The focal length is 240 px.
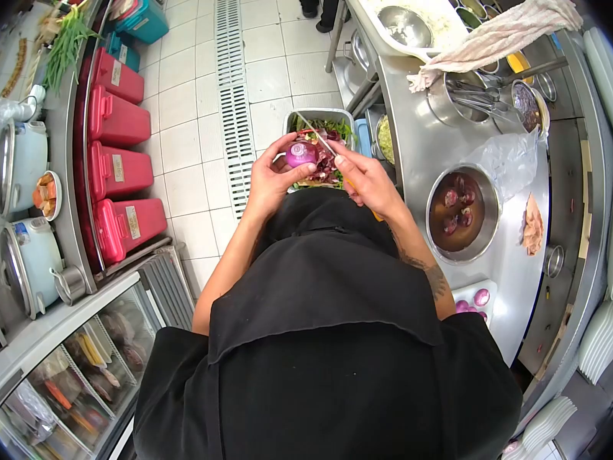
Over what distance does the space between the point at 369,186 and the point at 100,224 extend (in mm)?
1196

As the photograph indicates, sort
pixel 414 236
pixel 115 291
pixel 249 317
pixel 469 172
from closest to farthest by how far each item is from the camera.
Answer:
pixel 249 317 → pixel 414 236 → pixel 469 172 → pixel 115 291

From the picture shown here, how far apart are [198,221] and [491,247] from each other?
5.018 ft

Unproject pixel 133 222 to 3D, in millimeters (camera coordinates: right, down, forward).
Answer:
(-929, -46, 1026)

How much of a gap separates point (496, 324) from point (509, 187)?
1.825 feet

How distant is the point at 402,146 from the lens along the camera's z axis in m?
0.514

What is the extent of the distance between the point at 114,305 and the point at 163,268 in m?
0.374

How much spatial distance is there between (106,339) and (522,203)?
1.698 meters

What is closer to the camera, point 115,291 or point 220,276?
point 220,276

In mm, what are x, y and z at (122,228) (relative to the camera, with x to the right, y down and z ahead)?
(-873, -12, 881)

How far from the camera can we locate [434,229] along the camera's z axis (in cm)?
52.6

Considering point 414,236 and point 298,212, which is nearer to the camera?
point 414,236

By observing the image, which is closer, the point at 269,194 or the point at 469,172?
the point at 269,194

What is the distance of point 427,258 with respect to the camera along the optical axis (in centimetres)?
35.4

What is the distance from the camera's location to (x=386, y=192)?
331 millimetres

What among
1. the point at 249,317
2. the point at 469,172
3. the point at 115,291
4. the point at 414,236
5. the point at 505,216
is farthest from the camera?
the point at 115,291

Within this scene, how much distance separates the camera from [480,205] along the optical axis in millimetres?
519

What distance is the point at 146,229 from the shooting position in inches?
45.18

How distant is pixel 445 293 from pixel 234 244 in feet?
1.198

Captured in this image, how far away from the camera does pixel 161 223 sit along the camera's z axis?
1338 mm

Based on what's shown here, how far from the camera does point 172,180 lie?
1.377m

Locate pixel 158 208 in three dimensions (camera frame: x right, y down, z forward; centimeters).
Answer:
(-97.4, -14.7, 134.8)

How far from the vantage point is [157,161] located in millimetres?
1341
